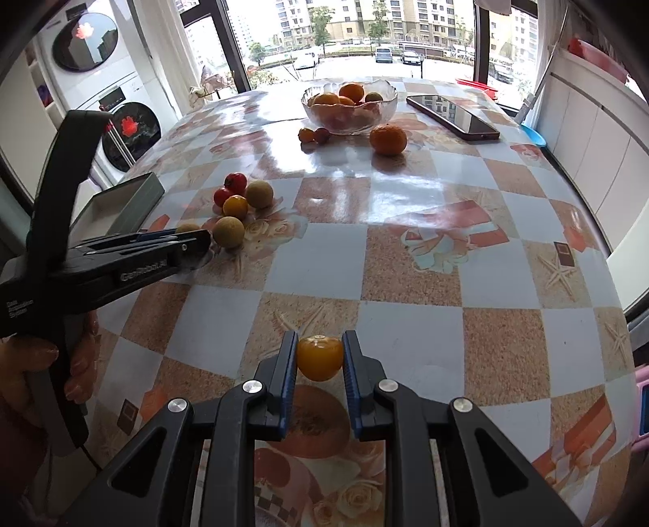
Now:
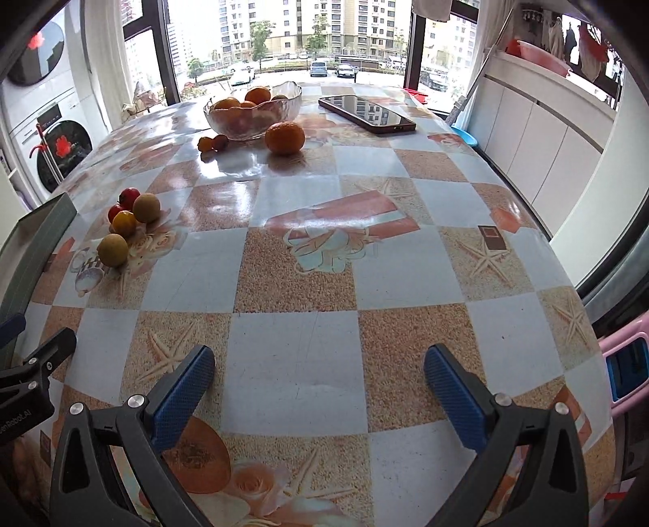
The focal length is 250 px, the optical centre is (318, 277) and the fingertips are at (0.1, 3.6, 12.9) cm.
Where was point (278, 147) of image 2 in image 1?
[383, 148]
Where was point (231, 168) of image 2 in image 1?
[336, 162]
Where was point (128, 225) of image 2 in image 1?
[240, 209]
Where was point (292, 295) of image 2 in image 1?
[411, 289]
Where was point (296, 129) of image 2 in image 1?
[400, 132]
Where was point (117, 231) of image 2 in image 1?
[230, 214]
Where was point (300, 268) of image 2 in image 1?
[417, 267]
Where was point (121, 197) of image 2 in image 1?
[228, 181]
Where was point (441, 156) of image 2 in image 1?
[524, 169]
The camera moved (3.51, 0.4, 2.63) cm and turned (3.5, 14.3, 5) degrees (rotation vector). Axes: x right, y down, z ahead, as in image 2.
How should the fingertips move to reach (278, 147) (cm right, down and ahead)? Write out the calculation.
Same point in image 1: (383, 148)
Lens distortion: too large to triangulate
Depth by eye ≈ 21.5 cm
Right of the camera ≈ -3.9 cm
Down from the camera ≈ -12.5 cm
From the fingertips = (right, down, depth) - fingertips = (-3.9, -12.5, 21.5) - (0.1, 3.6, 12.9) = (-4.0, -16.1, 8.6) cm
Is that point where the fingertips would close? no
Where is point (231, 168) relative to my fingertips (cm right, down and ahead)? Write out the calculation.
Same point in image 1: (336, 162)
Lens distortion: too large to triangulate
Depth by eye ≈ 21.7 cm
Right of the camera ≈ -8.5 cm
Down from the camera ≈ -10.7 cm
From the fingertips = (right, down, depth) - fingertips = (-8.5, -10.7, 21.7) - (0.1, 3.6, 12.9) = (-8.6, -14.3, 8.8) cm
Is that point where the fingertips would close? no
